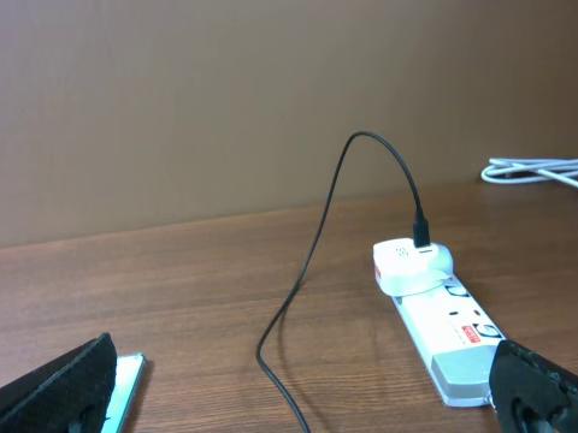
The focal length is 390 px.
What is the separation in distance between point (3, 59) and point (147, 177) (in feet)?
0.791

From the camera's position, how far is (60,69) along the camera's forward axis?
21.61 inches

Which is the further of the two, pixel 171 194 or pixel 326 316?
pixel 171 194

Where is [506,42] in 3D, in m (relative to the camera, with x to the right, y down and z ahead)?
(0.308, -0.246, 0.536)

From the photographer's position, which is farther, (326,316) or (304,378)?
(326,316)

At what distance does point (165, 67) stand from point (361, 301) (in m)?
0.413

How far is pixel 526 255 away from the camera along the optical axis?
42.1 cm

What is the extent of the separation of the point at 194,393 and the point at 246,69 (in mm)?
421

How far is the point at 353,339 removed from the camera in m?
0.352

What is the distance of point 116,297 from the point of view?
0.478 meters

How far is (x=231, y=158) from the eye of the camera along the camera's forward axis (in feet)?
1.992

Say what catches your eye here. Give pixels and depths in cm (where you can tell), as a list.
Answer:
- cable [307,266]
- strip [453,331]: 30.8 cm

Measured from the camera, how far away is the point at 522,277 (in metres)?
0.391

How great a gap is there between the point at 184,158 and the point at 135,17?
19.9 centimetres

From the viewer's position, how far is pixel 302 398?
0.305 metres

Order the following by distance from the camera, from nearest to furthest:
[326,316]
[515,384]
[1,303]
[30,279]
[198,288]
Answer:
[515,384]
[326,316]
[198,288]
[1,303]
[30,279]

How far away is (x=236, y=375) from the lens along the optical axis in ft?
1.105

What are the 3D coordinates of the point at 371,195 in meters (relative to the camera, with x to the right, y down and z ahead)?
(0.135, -0.034, 0.634)
